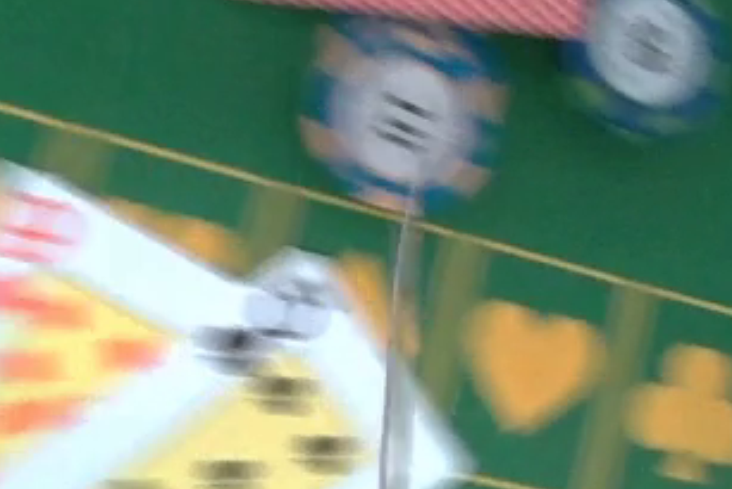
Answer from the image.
<question>Is the breadth of the chip located at (406,96) smaller than 11 centimeters? (Y/N)</question>
<answer>Y</answer>
<question>What's the straight distance from the chip located at (406,96) over to the thin playing card located at (60,304) (centimeters)?</question>
<answer>9.0 centimeters</answer>
